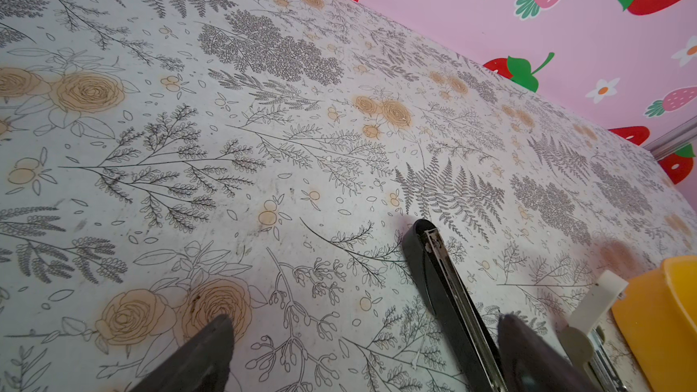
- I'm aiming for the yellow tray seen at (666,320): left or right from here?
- Right.
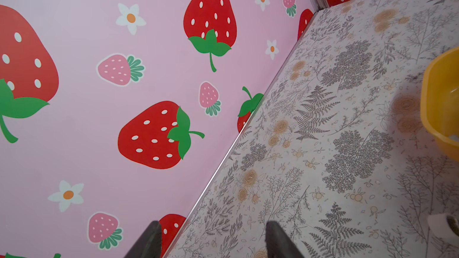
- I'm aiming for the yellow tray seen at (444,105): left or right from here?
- Right.
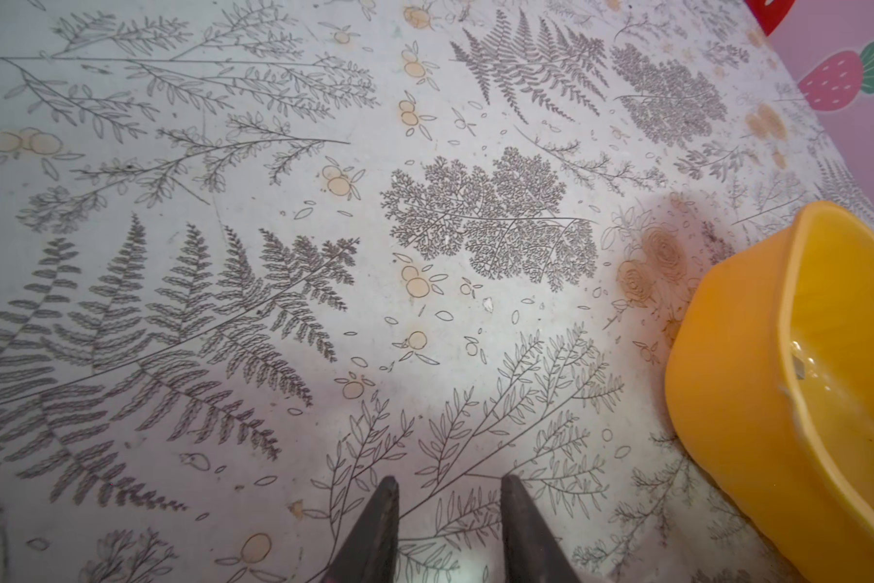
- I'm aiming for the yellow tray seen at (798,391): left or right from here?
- Right.
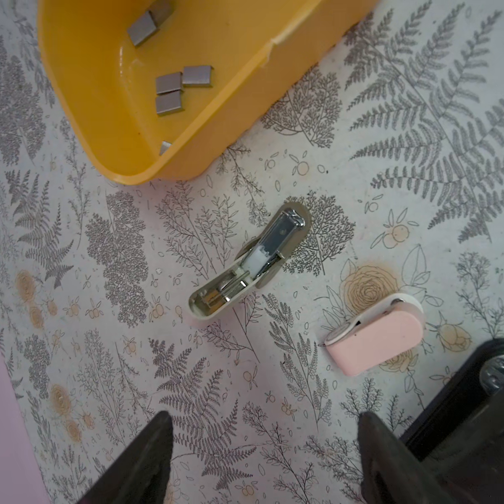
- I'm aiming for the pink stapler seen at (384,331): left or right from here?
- Right.
